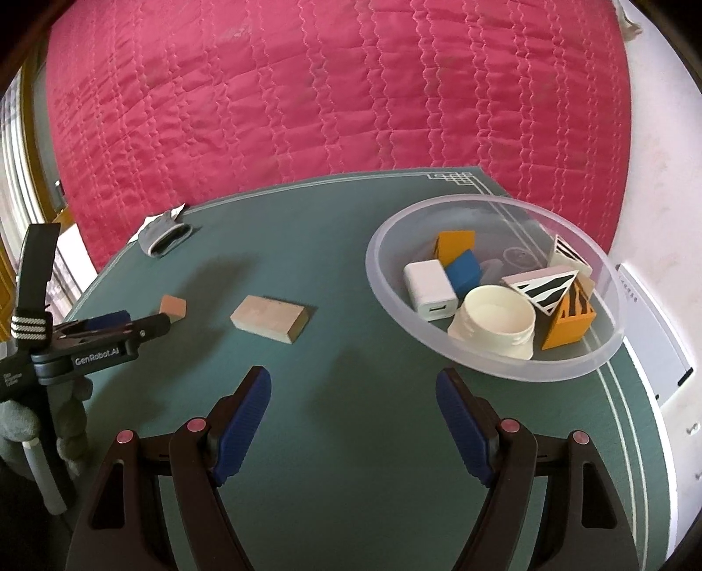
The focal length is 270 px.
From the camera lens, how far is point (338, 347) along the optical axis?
0.606 ft

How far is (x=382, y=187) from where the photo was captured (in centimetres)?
39.7

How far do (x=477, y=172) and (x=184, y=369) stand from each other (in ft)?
1.696

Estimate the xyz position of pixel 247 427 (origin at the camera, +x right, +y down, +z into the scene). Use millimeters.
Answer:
(-36, 45, 81)

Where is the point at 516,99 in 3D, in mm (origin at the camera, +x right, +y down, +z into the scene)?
(320, -385, 345)

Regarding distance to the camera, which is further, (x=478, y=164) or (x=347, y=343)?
(x=478, y=164)

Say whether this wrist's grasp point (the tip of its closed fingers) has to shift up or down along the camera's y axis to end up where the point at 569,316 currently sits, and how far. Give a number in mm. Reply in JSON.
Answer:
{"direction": "up", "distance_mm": 25}

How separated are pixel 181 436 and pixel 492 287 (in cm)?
19.0

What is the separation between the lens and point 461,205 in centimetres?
26.0

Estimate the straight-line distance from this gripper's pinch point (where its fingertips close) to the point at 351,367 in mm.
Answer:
42

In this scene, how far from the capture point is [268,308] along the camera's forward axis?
0.203 m

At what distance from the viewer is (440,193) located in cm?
36.0

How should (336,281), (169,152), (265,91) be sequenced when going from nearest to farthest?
(336,281) < (265,91) < (169,152)

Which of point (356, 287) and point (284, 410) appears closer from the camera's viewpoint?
point (284, 410)

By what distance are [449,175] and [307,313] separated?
0.367 m

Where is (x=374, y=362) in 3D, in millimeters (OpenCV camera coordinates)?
(15, 42, 172)

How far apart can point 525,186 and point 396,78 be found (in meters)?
0.341

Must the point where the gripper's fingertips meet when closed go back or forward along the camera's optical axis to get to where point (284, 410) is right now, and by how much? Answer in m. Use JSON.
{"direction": "forward", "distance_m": 0.023}

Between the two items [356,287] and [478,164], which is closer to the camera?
[356,287]

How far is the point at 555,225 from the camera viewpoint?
0.706 ft

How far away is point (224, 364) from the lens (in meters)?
0.186

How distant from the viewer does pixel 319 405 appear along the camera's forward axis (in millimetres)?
153

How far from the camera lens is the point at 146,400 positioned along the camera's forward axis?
16.3 cm

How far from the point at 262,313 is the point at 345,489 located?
0.139 metres

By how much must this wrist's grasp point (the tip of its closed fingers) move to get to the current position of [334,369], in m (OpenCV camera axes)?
(-0.012, 0.010, 0.042)

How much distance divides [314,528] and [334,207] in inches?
14.10

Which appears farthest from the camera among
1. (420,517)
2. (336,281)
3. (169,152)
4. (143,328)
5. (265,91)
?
(169,152)
